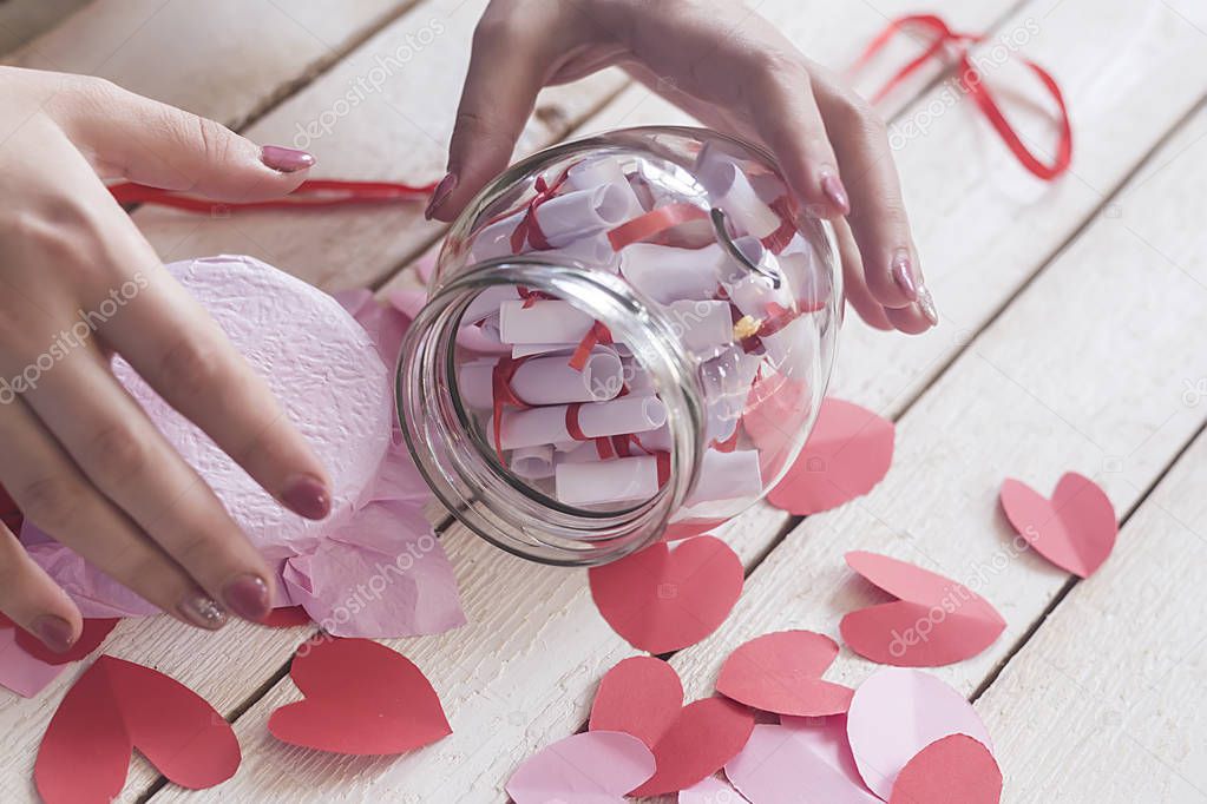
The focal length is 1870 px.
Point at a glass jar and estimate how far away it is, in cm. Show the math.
Position in the image: (622, 344)
Edges: (452, 512), (785, 185)
Apparent span = sqrt((785 - 452)^2 + (512 - 185)^2) = 467 px
Real span ≈ 12.8 cm
Depth = focal length * real span / apparent span = 1870 * 12.8 / 467 = 51.3 cm
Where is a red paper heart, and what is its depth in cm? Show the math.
Position in the image: (358, 700)
Edges: (273, 712), (441, 710)
Apparent span = sqrt((441 - 273)^2 + (712 - 710)^2) = 168 px
Real span ≈ 4.8 cm
Depth = focal length * real span / apparent span = 1870 * 4.8 / 168 = 53.4 cm
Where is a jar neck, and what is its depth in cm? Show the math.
Position in the image: (480, 466)
Edges: (415, 318), (669, 521)
Apparent span = sqrt((669 - 415)^2 + (521 - 318)^2) = 325 px
Real span ≈ 9.1 cm
Depth = focal length * real span / apparent span = 1870 * 9.1 / 325 = 52.4 cm
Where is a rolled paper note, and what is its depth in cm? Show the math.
Position in the image: (584, 421)
Edges: (500, 432), (666, 410)
Apparent span = sqrt((666 - 500)^2 + (432 - 410)^2) = 167 px
Real span ≈ 4.6 cm
Depth = focal length * real span / apparent span = 1870 * 4.6 / 167 = 51.5 cm
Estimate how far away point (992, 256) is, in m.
0.634
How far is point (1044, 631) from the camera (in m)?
0.565
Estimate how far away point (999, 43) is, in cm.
68.3
